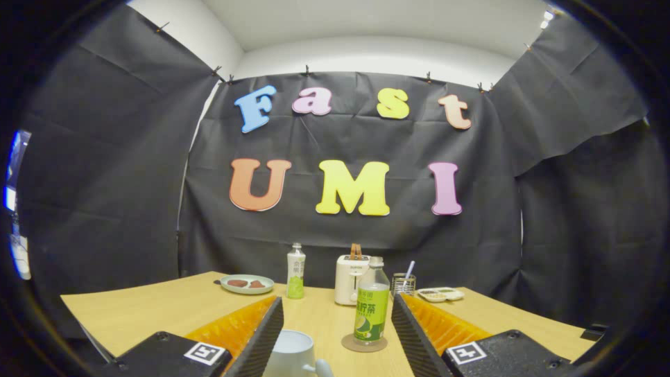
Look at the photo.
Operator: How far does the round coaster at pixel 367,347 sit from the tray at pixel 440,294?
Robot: 46.4 cm
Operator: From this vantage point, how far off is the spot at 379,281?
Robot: 36.9 cm
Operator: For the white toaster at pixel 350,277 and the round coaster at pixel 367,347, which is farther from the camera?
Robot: the white toaster
